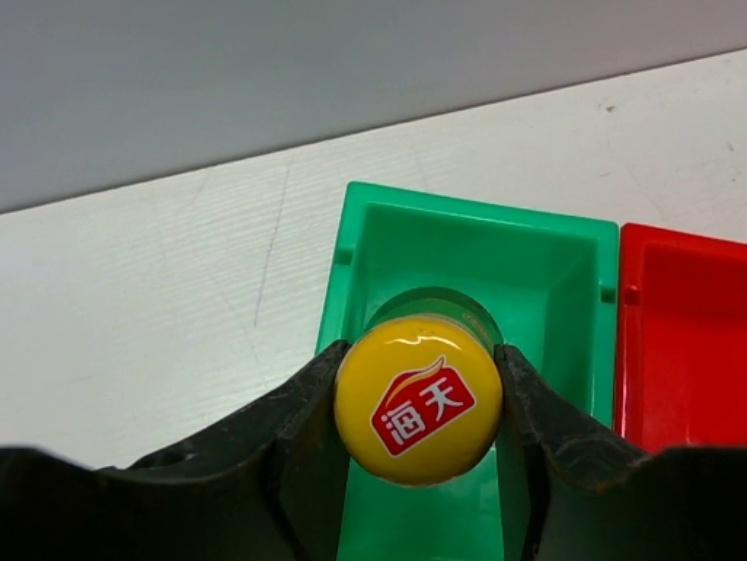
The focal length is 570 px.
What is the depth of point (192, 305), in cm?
30.0
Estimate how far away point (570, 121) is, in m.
0.36
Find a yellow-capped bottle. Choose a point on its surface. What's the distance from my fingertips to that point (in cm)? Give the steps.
Where the fingertips would meet: at (425, 355), depth ≈ 14.9 cm
Yellow-capped bottle: at (420, 388), depth ≈ 10.7 cm
Forward = object depth - fingertip depth = 10.7 - 14.9 = -4.2 cm
Right of the fingertips ≈ 0.0 cm
Down from the fingertips ≈ 0.1 cm
Straight-line distance = sqrt(forward^2 + right^2 + down^2) = sqrt((-4.2)^2 + 0.0^2 + 0.1^2) = 4.2 cm
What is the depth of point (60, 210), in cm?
30.9
